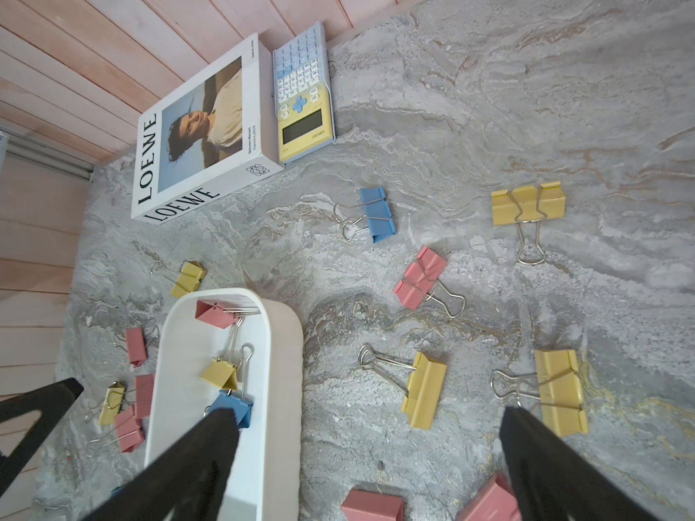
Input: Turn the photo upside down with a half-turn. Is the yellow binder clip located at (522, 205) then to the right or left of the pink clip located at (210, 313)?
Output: Left.
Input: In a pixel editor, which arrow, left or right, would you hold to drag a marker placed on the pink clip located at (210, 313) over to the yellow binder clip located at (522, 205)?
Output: Right.
